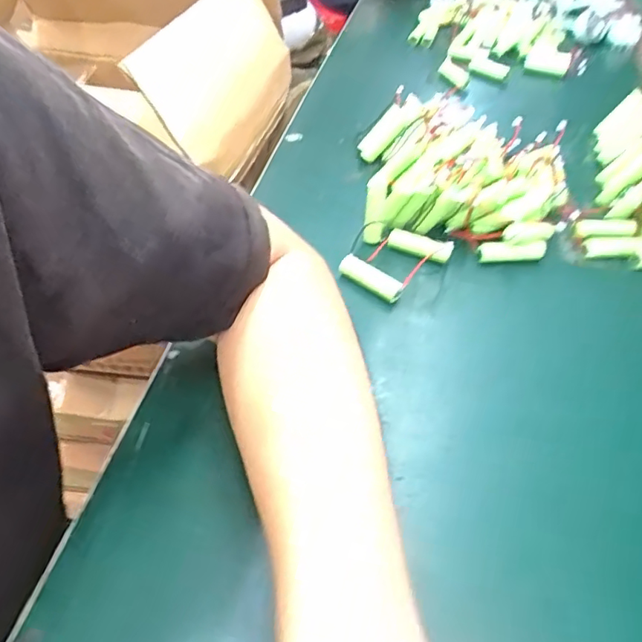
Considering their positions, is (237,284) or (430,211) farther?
(430,211)

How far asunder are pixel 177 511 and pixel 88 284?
13.4 centimetres

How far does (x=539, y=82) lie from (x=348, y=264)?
0.491m

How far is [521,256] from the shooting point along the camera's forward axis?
44.2cm

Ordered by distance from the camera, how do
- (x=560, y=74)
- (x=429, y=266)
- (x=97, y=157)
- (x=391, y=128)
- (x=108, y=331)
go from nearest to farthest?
(x=97, y=157)
(x=108, y=331)
(x=429, y=266)
(x=391, y=128)
(x=560, y=74)

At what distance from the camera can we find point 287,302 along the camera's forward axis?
297 millimetres

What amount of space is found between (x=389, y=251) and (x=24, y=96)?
305 mm

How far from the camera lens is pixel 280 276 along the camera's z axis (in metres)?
0.303

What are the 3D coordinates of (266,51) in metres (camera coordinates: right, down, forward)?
(-0.064, -0.315, 0.646)

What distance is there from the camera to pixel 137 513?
289 mm

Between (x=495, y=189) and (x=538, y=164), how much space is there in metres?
0.052

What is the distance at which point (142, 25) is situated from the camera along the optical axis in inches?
25.49

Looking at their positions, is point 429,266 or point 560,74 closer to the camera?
point 429,266

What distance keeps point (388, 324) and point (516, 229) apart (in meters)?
0.134

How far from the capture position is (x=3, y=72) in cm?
18.5

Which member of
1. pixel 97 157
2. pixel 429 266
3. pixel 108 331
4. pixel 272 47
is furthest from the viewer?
pixel 272 47

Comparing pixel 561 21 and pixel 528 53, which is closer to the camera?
pixel 528 53

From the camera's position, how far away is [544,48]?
74.3 centimetres

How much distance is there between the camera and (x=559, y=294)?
431 mm

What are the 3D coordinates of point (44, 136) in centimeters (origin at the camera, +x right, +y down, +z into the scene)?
(-9.8, -6.6, 19.6)

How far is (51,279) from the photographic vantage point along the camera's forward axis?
0.218m

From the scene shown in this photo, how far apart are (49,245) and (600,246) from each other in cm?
40.8

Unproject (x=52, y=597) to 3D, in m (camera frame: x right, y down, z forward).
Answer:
(-0.130, 0.134, 0.267)
